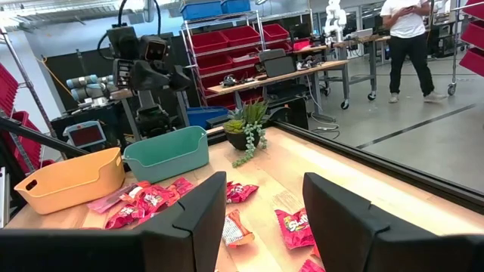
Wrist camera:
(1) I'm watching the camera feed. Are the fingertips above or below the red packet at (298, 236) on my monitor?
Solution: above
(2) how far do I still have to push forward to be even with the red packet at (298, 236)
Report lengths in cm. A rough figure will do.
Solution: 15
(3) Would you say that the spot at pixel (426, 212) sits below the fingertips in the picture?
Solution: yes
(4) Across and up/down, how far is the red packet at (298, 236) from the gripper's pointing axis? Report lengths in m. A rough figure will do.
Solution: 0.06 right, 0.17 down
